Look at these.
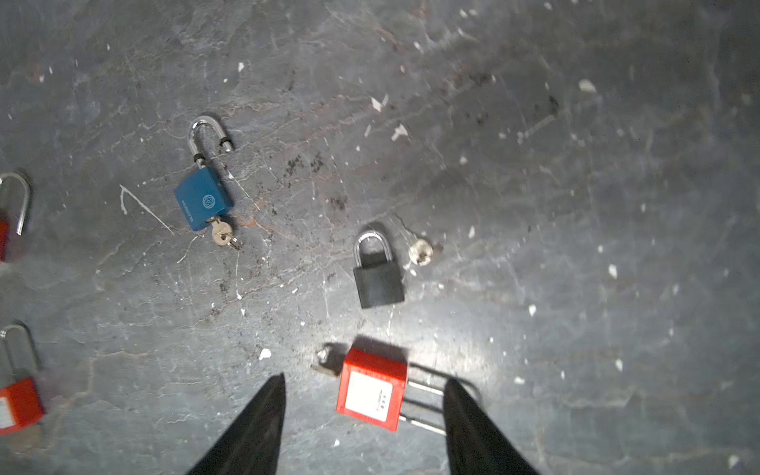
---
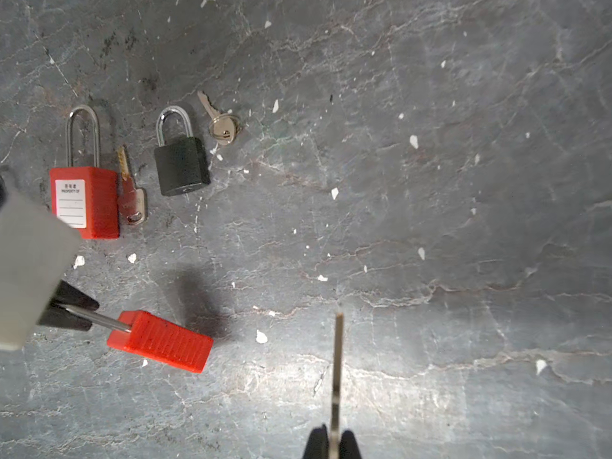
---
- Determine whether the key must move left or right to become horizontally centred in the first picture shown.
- Right.
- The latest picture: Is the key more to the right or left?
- Left.
